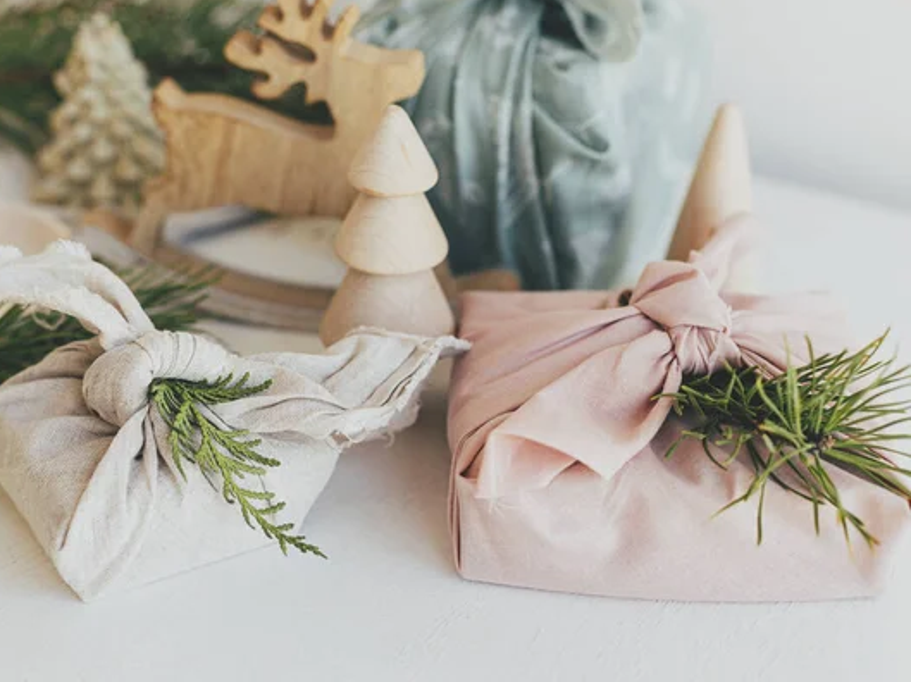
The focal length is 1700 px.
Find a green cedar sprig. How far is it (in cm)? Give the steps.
Pixel: (224, 452)
Opposite edges: (173, 379), (321, 557)
Size in the image = √((321 - 173)² + (557 - 379)²) = 231 px
Real size ≈ 8.3 cm
Depth = focal length × real size / size in the image = 1700 × 8.3 / 231 = 61.1 cm
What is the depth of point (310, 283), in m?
0.803
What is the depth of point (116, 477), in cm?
60.6
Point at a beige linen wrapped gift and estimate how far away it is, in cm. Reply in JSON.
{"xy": [123, 436], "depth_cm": 61.0}
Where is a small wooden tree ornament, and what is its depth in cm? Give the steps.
Pixel: (391, 240)
Opposite edges: (386, 328), (398, 107)
Size in the image = √((398 - 386)² + (328 - 107)²) = 221 px
Real size ≈ 8.7 cm
Depth = focal length × real size / size in the image = 1700 × 8.7 / 221 = 66.9 cm
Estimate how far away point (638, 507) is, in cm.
61.4
